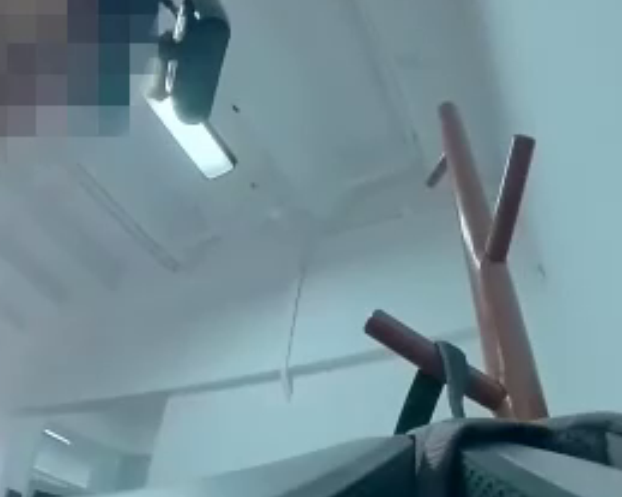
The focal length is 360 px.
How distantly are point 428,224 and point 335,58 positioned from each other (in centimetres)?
109.0

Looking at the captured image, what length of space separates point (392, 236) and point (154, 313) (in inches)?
80.53

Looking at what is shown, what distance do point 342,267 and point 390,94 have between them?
3.483 feet

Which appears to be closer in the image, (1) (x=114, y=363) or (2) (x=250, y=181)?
(2) (x=250, y=181)

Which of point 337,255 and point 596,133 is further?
point 337,255

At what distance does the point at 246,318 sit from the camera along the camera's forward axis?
2.428m

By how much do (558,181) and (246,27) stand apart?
1.692 m

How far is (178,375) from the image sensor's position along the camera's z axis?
94.67 inches

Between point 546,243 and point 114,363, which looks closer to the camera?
point 546,243

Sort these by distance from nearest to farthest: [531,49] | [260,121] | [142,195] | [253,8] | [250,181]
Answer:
[531,49] → [253,8] → [260,121] → [250,181] → [142,195]

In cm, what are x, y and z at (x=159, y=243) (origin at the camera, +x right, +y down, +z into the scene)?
(-131.5, -4.6, 327.4)

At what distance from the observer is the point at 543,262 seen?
1449mm

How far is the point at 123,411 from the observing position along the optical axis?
2.788 m

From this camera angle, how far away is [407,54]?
164.6 cm

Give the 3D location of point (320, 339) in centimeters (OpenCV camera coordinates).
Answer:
(4.0, 49.4, 198.5)

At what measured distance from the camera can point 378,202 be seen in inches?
93.94

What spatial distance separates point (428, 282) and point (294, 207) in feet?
3.743

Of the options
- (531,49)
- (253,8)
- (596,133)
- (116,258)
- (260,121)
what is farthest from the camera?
(116,258)

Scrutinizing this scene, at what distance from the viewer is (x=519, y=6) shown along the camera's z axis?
2.242 ft

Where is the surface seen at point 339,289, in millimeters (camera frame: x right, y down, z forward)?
(164, 240, 2165)

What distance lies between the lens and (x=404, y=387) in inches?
60.96

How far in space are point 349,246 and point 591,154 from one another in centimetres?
186.8

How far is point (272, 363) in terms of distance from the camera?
205.2 centimetres
